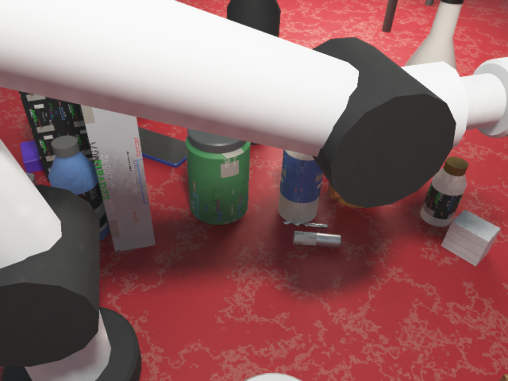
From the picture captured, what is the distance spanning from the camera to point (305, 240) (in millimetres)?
608

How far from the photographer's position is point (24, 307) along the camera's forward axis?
302 millimetres

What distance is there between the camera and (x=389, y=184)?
335 millimetres

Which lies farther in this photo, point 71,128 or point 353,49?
point 71,128

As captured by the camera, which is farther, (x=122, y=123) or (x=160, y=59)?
(x=122, y=123)

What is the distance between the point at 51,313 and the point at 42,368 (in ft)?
0.330

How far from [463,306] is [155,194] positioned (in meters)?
0.467

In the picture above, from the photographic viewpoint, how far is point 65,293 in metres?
0.304

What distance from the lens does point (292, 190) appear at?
0.618 metres

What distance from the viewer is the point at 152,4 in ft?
0.806

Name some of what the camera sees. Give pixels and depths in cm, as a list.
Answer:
- box [31, 156]: 72.1 cm

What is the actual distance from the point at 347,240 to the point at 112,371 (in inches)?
14.01

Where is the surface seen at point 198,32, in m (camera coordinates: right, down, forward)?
(-0.032, -0.092, 0.254)

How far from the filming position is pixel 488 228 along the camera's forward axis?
0.585 metres

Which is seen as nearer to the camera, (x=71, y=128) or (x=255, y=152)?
(x=71, y=128)

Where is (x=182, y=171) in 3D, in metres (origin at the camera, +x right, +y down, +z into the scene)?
(-0.123, -0.032, 0.743)

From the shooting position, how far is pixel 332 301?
21.45 inches

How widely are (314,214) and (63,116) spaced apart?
0.405 m
